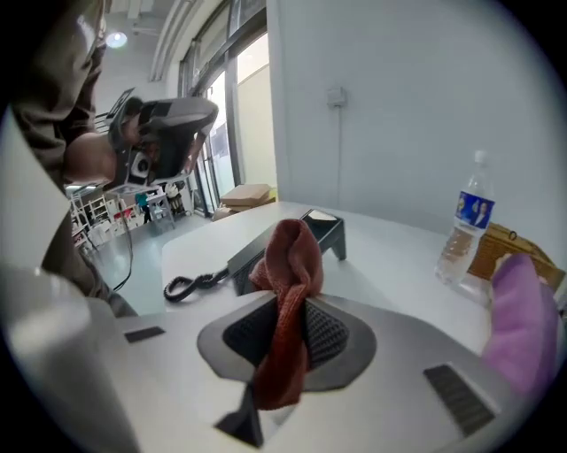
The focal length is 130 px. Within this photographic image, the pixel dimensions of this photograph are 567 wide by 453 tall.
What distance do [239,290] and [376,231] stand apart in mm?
385

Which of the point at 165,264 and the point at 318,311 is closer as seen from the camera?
the point at 318,311

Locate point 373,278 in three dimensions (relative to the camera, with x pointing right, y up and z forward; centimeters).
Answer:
(15.5, -9.6, 20.9)

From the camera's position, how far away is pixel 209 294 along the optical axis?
0.672ft

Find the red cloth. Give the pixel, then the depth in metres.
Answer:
[288,257], 0.102 metres

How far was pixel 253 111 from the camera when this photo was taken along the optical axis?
1.091 m

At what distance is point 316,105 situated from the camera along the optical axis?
492 mm

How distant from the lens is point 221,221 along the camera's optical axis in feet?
1.740

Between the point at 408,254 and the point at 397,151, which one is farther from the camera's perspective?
the point at 397,151

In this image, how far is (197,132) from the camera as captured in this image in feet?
0.414

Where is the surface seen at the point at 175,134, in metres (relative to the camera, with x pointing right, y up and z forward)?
(-0.133, 0.108, 0.113)

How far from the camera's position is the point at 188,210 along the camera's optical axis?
3.199m

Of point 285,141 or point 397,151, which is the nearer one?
point 397,151

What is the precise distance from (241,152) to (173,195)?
2.524m

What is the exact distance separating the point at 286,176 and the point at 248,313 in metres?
0.748

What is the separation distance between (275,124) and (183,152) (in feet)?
2.276

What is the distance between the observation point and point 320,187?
65.1 centimetres

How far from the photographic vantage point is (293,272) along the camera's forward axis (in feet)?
0.328
